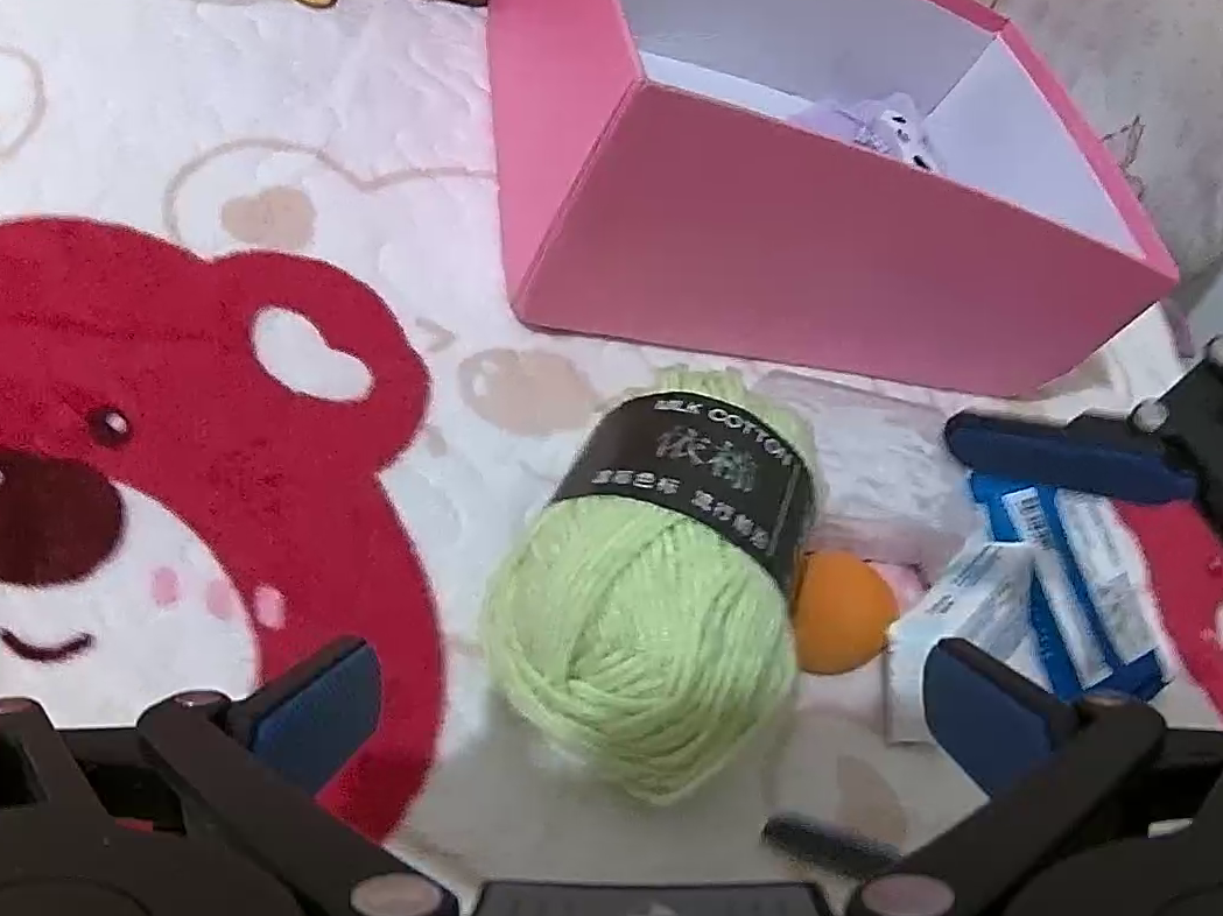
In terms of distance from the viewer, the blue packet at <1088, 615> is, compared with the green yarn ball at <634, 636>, farther.
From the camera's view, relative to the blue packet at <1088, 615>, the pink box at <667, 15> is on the left.
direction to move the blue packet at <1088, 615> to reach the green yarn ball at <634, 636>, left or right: left
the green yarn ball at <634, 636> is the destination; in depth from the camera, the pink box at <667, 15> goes closer
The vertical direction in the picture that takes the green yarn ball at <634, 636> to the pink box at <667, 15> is up.
